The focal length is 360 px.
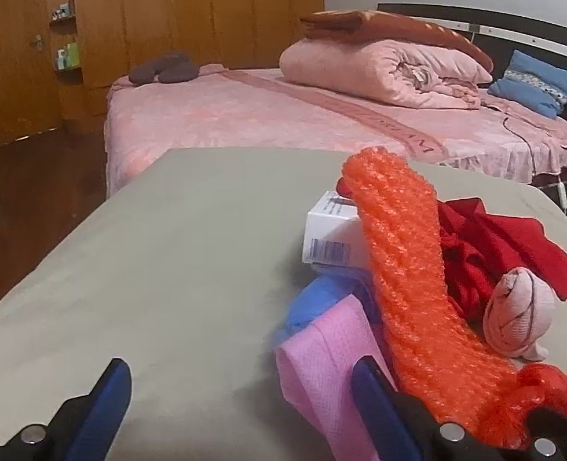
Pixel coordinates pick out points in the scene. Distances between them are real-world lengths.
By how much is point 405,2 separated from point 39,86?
327.1cm

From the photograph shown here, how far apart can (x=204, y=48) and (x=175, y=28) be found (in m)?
0.326

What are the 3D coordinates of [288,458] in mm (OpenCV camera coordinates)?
(5, 100, 134)

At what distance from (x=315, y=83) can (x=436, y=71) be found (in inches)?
18.36

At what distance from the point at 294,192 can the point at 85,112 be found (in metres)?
3.020

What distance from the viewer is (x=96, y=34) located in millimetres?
2315

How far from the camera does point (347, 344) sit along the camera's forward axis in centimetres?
12.3

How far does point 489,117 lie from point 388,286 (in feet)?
4.470

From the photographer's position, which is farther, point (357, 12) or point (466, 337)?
point (357, 12)

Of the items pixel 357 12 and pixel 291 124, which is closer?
pixel 291 124

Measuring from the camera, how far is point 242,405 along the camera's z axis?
0.516 ft

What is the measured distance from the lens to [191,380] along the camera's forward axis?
0.169 meters

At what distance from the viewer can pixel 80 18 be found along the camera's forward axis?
2.180 metres

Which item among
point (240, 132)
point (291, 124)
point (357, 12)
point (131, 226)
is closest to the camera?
point (131, 226)

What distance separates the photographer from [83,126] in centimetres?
267.2

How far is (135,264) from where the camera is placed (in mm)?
252

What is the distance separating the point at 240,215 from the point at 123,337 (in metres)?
0.158

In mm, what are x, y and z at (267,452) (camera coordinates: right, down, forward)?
(-5, 98, 136)

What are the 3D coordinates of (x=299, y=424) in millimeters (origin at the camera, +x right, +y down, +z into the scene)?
(10, 91, 150)

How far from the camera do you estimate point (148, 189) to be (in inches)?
14.44

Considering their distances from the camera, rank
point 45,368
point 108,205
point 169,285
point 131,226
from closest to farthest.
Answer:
1. point 45,368
2. point 169,285
3. point 131,226
4. point 108,205

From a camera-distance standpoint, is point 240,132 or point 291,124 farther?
point 291,124

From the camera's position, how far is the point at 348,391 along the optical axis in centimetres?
11.5
